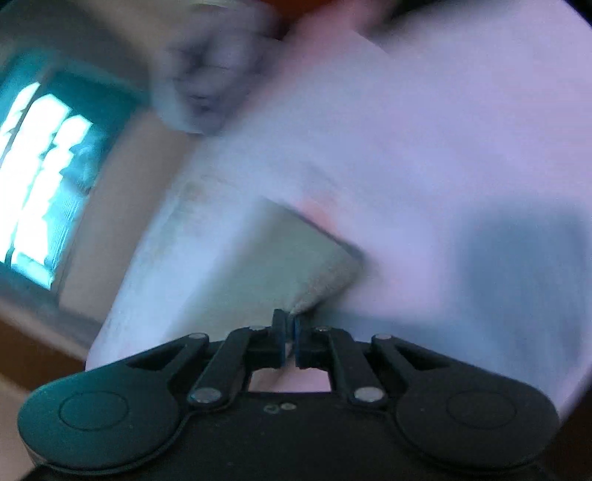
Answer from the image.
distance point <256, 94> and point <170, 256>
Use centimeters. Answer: They're about 54.9 centimeters apart.
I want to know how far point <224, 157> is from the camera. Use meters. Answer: 0.667 meters.
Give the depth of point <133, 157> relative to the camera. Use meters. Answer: Around 1.464 meters.
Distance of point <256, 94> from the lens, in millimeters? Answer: That's 746 millimeters.
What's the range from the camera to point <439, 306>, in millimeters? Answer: It's roughly 123 millimeters from the lens.
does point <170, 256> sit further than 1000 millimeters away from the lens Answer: no
